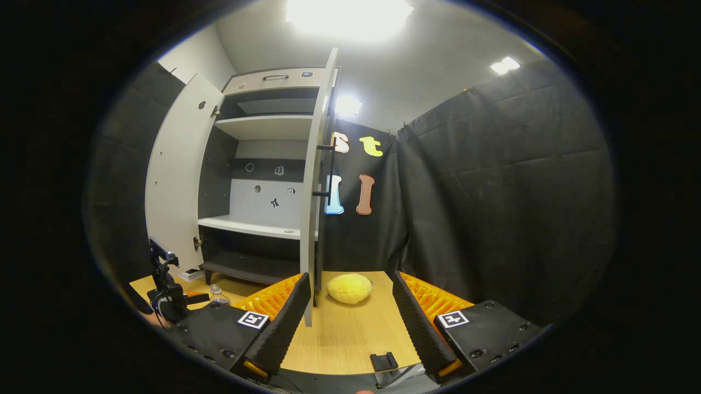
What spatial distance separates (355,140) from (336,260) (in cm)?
100.0

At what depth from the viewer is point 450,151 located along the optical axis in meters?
0.925

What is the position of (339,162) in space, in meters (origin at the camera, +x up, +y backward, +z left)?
(0.298, -1.156, 0.072)

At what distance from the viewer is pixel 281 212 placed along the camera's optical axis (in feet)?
2.685

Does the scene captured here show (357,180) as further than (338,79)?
Yes

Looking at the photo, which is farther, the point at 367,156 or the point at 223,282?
the point at 367,156

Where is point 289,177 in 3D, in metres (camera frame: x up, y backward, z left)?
(0.134, -0.822, 0.299)

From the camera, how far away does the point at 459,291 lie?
696 mm

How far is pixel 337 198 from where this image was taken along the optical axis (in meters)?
1.040

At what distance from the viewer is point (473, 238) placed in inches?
28.35

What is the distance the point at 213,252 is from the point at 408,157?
1.485 meters

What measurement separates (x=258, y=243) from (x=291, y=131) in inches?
25.23

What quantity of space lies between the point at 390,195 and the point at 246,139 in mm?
1081

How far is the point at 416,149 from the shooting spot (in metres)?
1.264

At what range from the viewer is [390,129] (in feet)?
5.493

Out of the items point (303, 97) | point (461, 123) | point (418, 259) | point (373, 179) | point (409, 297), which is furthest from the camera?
point (373, 179)

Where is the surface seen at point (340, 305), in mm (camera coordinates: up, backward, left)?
(-528, -642, 40)

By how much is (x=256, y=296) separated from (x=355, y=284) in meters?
0.667

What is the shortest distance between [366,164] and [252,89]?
947 mm

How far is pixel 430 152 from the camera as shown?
111.2cm

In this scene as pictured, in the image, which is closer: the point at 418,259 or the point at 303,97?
the point at 303,97

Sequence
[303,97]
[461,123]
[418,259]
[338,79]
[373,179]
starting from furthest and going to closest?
[373,179] > [418,259] > [461,123] > [303,97] > [338,79]

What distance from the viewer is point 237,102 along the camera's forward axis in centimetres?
59.1
